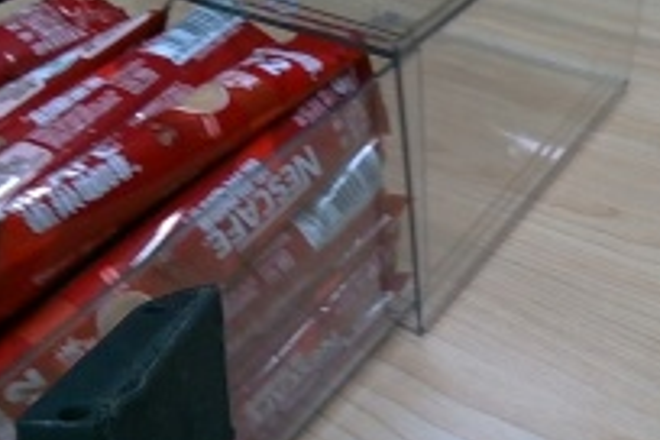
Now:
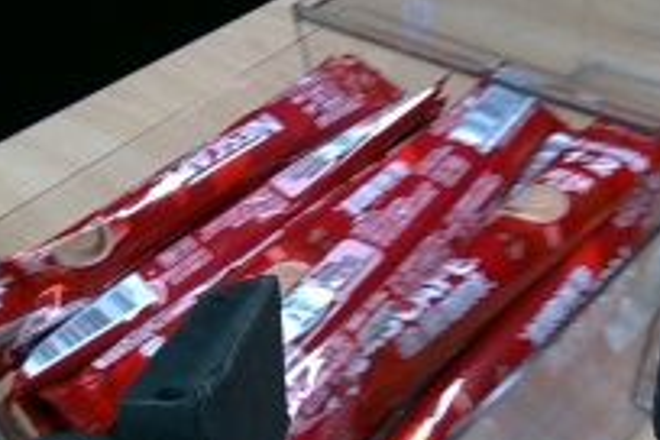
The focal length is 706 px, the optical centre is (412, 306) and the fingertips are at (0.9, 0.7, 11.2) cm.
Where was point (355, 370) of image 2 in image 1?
out of view
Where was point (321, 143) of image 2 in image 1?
[36, 68]
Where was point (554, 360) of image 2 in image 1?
[221, 244]
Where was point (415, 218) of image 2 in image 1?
[93, 122]
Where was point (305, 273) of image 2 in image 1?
out of view
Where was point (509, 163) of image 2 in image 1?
[206, 74]
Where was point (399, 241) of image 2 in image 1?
[73, 142]
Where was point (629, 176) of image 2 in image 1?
[302, 76]
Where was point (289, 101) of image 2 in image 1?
[3, 29]
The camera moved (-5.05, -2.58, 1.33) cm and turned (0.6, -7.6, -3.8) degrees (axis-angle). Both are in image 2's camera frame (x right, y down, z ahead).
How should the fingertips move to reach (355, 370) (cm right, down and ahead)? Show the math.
Same point in image 1: out of view, so can't triangulate
Depth ≈ 12.3 cm
Right of the camera = (x - centre x) · depth / focal length = (355 - 412) · 12.3 / 706 = -1.0 cm
Down from the camera = (y - centre y) · depth / focal length = (370 - 306) · 12.3 / 706 = 1.1 cm
Offset = (right, down, depth) - fingertips = (-1.0, 1.1, 12.3) - (0.9, 0.7, 11.2) = (-1.9, 0.4, 1.1) cm
If I closed now, would that point be between the fingertips? maybe
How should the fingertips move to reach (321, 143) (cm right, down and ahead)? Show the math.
Same point in image 1: (36, 68)
Lens distortion: small
Without the rotation = (36, 68) rotated by (-0.6, 7.6, 3.8) degrees = (165, 69)
Disparity in x = 165 - 321 = -156 px
Pixels from centre = 165 - 412 = -247 px
Depth = (focal length · move right - pixels from centre · move ahead) / disparity = (706 · (-5.05) - (-247) · 1.33) / (-156) = (-3565.3 - (-328.51)) / (-156) = -3236.79 / (-156) = 20.7 cm
Right of the camera = (x - centre x) · depth / focal length = (321 - 412) · 20.7 / 706 = -2.7 cm
Down from the camera = (y - centre y) · depth / focal length = (143 - 306) · 20.7 / 706 = -4.8 cm
Offset = (right, down, depth) - fingertips = (-2.7, -4.8, 20.7) - (0.9, 0.7, 11.2) = (-3.6, -5.5, 9.5) cm
If I closed now, would that point be between the fingertips? no
